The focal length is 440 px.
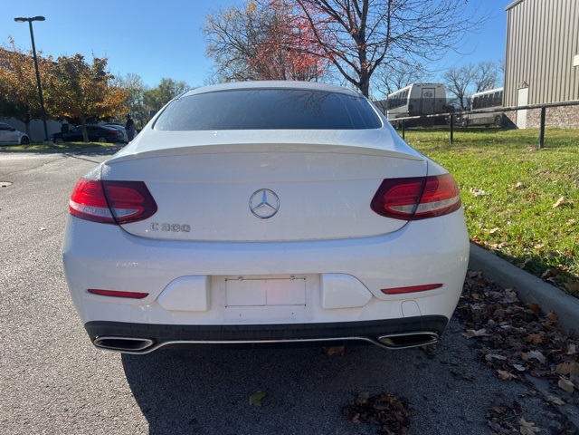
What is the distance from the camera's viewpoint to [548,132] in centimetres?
1551

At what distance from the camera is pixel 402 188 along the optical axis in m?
2.07

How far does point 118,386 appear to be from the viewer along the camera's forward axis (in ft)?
7.97

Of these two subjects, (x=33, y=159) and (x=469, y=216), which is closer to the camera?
(x=469, y=216)

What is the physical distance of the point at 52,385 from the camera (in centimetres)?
243

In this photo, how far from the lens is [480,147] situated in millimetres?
10789

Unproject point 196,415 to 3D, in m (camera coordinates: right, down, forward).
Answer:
(-0.46, 0.98, 2.21)

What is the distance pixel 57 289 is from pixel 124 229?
2.26 meters

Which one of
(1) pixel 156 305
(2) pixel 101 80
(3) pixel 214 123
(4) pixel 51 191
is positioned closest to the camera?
(1) pixel 156 305

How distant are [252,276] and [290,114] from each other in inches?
48.1

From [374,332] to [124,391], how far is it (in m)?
1.39

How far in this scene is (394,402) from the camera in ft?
7.42

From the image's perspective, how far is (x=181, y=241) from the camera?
6.47 ft

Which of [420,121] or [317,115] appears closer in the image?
[317,115]

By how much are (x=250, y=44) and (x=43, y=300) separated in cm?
2053

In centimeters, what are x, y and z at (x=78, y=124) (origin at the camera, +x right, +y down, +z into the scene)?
(-1746, -767, 3662)

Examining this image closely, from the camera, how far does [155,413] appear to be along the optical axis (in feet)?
7.27

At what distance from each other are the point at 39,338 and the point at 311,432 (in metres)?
2.00

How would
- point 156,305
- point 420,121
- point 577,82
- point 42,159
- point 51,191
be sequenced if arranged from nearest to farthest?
point 156,305 → point 51,191 → point 42,159 → point 577,82 → point 420,121

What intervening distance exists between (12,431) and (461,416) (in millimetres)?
2143

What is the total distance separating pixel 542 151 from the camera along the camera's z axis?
27.9ft

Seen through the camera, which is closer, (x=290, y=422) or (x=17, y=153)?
(x=290, y=422)

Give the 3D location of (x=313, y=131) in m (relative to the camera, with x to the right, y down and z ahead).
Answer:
(0.13, -0.46, 2.37)
